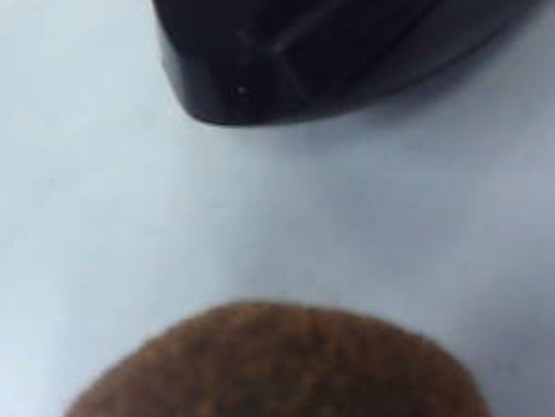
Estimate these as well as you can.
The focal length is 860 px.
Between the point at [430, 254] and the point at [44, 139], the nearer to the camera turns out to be the point at [430, 254].
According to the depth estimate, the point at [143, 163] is seventeen centimetres from the camera.
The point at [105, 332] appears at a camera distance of sixteen centimetres.
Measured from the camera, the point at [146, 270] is sixteen centimetres away.
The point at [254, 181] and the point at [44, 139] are five centimetres apart.
